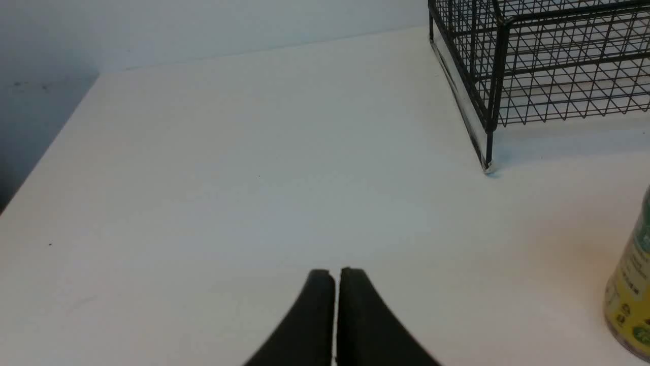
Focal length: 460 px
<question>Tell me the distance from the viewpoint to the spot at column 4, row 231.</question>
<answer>Around 0.367 m.</answer>
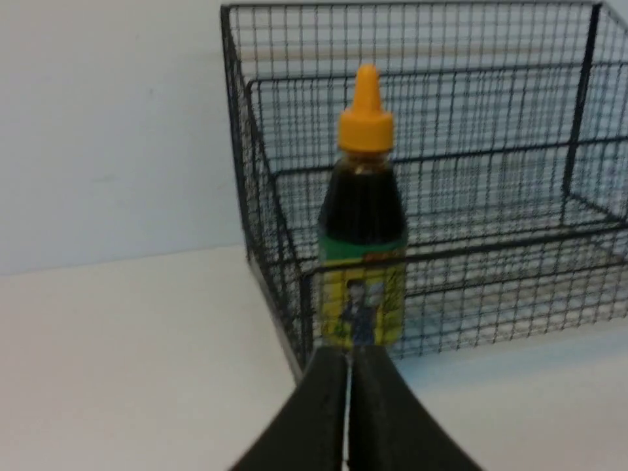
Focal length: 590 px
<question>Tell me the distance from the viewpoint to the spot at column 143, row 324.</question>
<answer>Around 0.481 m.</answer>
